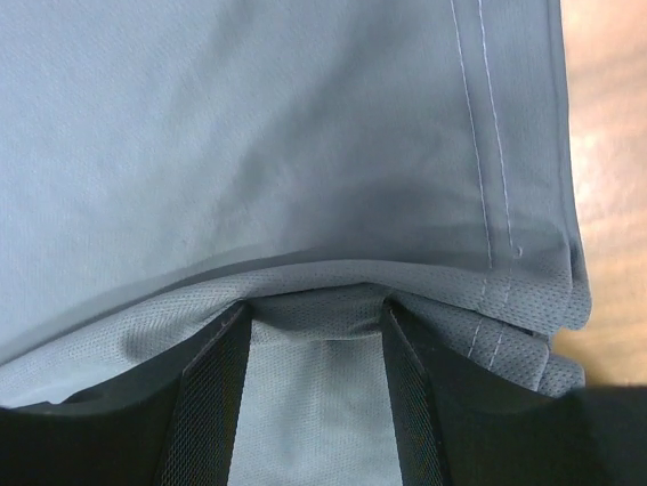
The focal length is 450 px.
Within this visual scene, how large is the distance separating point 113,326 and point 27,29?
9.8cm

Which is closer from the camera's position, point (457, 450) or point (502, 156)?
point (457, 450)

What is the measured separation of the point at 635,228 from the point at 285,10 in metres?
0.113

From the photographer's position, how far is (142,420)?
67 millimetres

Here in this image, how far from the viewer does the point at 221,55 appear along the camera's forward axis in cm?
12.3

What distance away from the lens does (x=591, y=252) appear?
0.424ft

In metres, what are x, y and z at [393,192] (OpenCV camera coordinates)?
(0.020, -0.015, 0.131)

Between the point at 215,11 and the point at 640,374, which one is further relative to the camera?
the point at 640,374

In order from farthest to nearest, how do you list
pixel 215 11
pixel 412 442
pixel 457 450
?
pixel 215 11, pixel 412 442, pixel 457 450

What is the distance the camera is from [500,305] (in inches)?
5.02

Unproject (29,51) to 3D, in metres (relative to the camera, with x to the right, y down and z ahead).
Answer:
(-0.085, -0.055, 0.131)

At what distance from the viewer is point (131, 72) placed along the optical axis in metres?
0.129

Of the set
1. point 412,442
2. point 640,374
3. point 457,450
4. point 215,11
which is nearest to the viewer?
point 457,450

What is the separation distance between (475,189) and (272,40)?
0.226 feet

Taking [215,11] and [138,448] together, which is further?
[215,11]

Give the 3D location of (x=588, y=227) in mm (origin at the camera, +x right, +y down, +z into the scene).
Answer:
(76, -4, 126)

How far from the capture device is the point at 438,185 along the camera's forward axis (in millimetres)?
128

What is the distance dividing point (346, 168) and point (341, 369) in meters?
0.072

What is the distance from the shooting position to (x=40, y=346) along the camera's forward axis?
0.183 metres

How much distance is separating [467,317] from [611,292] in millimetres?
45

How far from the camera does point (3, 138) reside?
0.145 meters

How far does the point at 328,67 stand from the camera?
0.392 feet

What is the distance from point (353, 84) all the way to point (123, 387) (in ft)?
0.297
